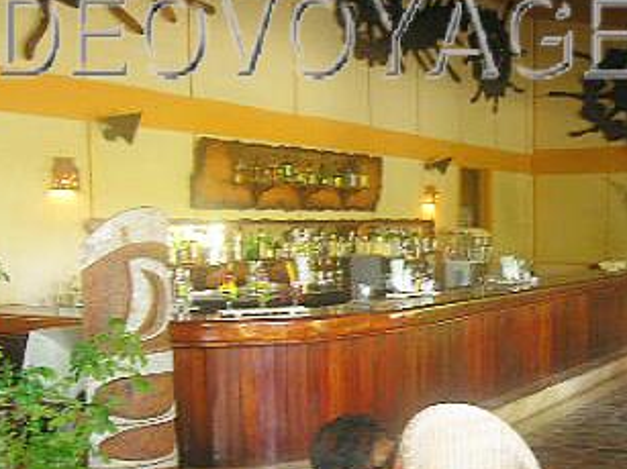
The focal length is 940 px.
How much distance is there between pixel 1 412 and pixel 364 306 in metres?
2.55

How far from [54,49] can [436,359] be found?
3.32 metres

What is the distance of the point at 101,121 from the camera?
774cm

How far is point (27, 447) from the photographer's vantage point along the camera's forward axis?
12.8 ft

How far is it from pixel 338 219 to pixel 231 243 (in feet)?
6.21

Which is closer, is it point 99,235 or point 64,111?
point 99,235

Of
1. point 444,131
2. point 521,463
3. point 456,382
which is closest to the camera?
point 521,463

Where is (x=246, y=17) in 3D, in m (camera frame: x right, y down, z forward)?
(-0.62, -2.05, 9.23)

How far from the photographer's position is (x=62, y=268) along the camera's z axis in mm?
7462

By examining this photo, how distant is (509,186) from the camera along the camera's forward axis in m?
14.2

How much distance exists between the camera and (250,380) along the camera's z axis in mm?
5299

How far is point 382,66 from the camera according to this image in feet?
36.8

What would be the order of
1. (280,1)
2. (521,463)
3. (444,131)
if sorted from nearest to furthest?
(521,463) < (280,1) < (444,131)

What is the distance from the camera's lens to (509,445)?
12.3 ft

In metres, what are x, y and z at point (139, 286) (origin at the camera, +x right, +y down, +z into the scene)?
(-0.86, 0.27, 4.82)

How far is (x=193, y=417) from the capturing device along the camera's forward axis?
5.33 metres

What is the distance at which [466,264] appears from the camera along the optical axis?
335 inches

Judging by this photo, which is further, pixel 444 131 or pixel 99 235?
pixel 444 131

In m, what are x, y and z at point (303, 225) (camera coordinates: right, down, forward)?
(-0.10, -0.09, 9.82)

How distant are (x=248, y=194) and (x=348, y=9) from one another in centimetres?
263

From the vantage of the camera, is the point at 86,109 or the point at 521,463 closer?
the point at 521,463

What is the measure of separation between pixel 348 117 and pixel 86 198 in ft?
12.5

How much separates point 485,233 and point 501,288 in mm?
4993
